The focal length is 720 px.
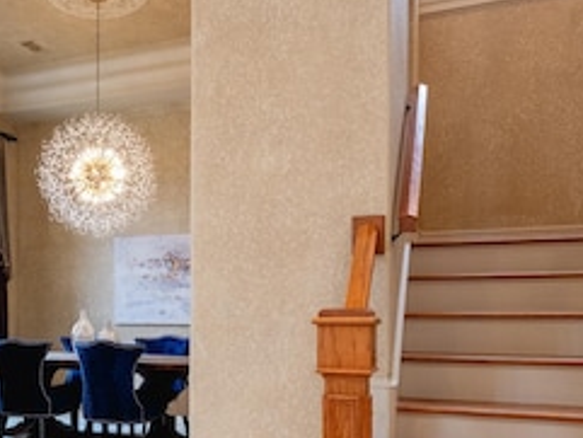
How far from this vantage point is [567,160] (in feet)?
18.3

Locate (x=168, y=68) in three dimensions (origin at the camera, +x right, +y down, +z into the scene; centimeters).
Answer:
(-127, -148, 728)

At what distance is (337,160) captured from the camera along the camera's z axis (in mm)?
2980

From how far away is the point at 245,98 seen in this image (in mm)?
3092

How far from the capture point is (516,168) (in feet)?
18.5

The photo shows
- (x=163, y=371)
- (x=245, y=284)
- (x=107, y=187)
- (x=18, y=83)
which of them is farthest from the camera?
(x=18, y=83)

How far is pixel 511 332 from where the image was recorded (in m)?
3.48

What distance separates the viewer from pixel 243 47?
123 inches

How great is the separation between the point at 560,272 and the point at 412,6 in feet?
7.73

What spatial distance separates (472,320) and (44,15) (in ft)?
15.3

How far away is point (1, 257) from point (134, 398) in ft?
11.0

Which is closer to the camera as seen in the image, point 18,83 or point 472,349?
point 472,349

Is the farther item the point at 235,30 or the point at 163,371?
the point at 163,371

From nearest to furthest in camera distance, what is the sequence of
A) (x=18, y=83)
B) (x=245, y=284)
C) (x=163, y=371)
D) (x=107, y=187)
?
(x=245, y=284)
(x=163, y=371)
(x=107, y=187)
(x=18, y=83)

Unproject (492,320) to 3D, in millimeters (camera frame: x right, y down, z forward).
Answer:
(869, 476, 3488)

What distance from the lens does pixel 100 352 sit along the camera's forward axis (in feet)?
16.0

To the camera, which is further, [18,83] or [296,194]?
[18,83]

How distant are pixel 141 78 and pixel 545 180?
3880mm

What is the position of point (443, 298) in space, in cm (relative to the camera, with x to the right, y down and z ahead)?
(73, 42, 387)

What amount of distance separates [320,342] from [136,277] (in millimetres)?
5815

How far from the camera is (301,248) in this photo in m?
2.95

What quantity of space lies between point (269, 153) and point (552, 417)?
1435 millimetres

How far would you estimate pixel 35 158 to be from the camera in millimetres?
8040
